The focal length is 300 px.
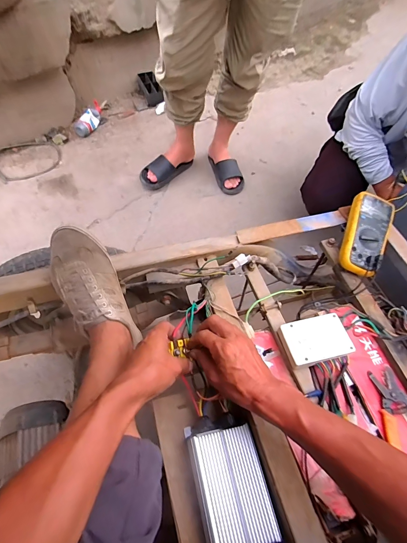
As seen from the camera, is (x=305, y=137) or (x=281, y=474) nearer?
(x=281, y=474)

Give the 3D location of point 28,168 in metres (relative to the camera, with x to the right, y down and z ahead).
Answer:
(-0.785, -0.455, 1.363)

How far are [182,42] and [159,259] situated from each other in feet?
2.078

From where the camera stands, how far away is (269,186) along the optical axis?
1.336 meters

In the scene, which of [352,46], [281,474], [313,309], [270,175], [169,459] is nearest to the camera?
[281,474]

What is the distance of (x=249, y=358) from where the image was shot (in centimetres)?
40.5

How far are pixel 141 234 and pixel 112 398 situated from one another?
3.057 feet

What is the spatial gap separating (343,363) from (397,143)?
0.723 m

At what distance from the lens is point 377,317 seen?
22.78 inches

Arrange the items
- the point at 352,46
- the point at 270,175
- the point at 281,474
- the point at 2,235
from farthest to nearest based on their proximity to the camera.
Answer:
the point at 352,46, the point at 270,175, the point at 2,235, the point at 281,474

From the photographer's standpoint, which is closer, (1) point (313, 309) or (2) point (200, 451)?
(2) point (200, 451)

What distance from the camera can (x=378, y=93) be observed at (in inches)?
32.37

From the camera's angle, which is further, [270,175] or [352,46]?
[352,46]

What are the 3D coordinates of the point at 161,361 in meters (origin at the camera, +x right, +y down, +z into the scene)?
(-0.056, 0.120, 0.387)

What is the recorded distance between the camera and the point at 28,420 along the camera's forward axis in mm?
582

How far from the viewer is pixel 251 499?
0.399 meters

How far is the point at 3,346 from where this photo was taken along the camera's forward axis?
646 millimetres

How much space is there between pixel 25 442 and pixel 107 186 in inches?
40.47

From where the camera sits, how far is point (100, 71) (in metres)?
1.460

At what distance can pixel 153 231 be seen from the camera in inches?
46.86

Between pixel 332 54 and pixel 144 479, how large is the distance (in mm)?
2330

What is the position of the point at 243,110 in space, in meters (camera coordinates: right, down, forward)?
(0.149, -0.595, 1.154)

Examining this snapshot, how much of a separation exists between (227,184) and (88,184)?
60.1cm
